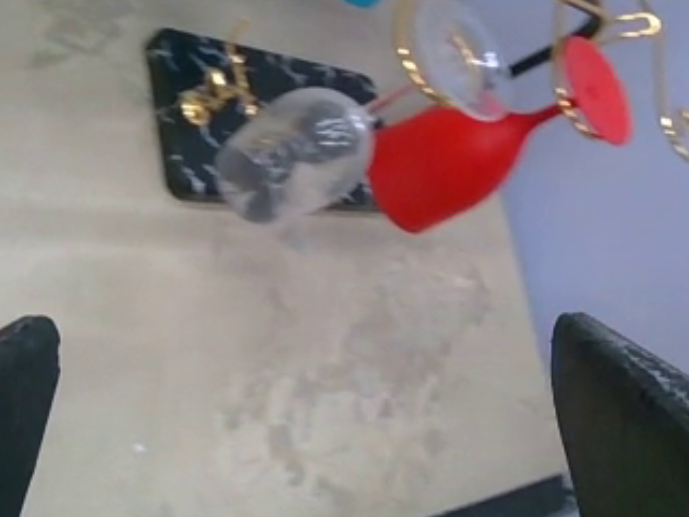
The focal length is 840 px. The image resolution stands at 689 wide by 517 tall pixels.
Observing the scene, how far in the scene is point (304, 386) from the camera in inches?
26.75

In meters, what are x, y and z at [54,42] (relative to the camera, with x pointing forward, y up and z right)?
(0.596, 0.157, -0.210)

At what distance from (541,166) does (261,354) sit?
48.1 cm

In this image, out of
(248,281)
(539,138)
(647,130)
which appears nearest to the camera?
(248,281)

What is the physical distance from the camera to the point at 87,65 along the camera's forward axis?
0.611 metres

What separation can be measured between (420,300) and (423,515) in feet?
0.650

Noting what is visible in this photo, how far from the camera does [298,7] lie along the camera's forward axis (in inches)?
31.94

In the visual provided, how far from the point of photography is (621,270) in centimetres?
92.1

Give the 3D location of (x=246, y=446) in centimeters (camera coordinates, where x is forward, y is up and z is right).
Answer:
(62.2, -13.6, -7.1)

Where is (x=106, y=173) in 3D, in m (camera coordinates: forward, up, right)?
(0.598, 0.062, -0.171)

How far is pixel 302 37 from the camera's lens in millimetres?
803

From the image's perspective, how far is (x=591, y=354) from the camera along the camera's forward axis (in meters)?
0.128

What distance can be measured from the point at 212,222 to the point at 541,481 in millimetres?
462

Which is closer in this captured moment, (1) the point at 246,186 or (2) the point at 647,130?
(1) the point at 246,186

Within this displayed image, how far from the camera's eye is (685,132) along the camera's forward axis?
0.622 m

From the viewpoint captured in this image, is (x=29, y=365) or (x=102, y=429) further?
(x=102, y=429)

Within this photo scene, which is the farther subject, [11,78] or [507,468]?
[507,468]

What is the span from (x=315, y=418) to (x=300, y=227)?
0.532ft

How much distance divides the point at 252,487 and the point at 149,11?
0.381 metres

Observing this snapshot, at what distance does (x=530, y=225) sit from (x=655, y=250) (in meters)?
0.154

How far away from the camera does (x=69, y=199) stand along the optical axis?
57.1 cm

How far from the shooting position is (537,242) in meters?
0.988

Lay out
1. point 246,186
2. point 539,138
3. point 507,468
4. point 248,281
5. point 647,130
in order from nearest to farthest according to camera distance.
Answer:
1. point 246,186
2. point 248,281
3. point 507,468
4. point 647,130
5. point 539,138
